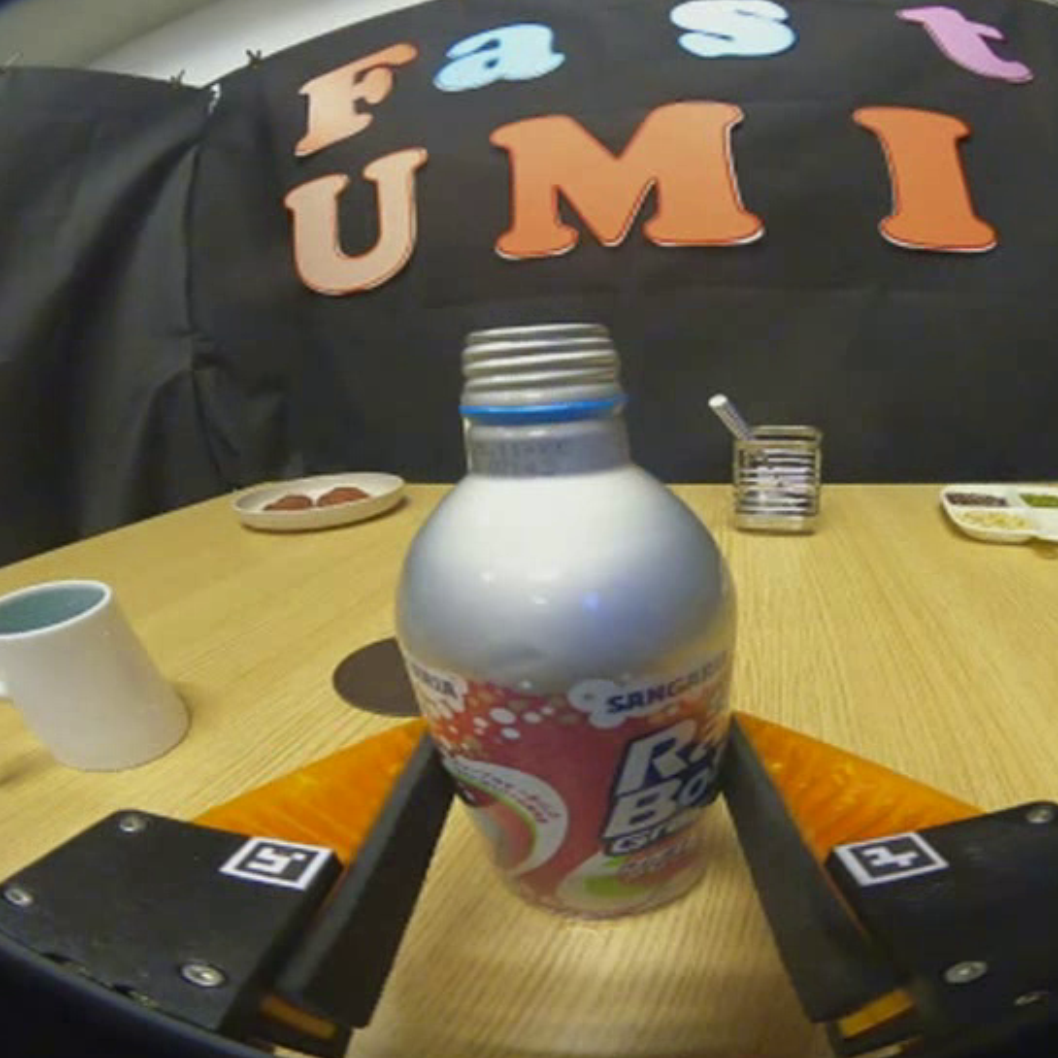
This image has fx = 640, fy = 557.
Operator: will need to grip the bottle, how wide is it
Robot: around 6.0 cm
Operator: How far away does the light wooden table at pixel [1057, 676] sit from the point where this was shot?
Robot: around 25.9 cm
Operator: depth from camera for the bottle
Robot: around 9.8 cm
